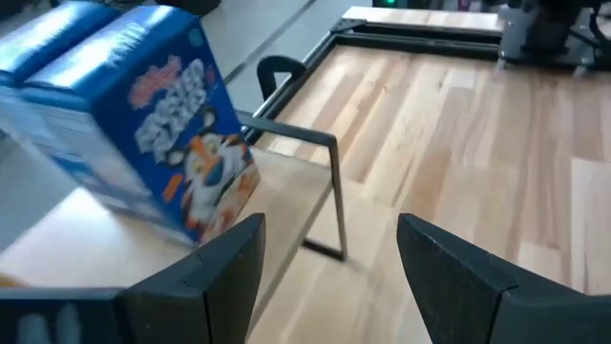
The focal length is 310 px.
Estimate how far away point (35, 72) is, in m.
0.144
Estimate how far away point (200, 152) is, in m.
0.167
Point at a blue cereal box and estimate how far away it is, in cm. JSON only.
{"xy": [128, 96], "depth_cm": 12.3}
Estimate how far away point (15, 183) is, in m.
1.902
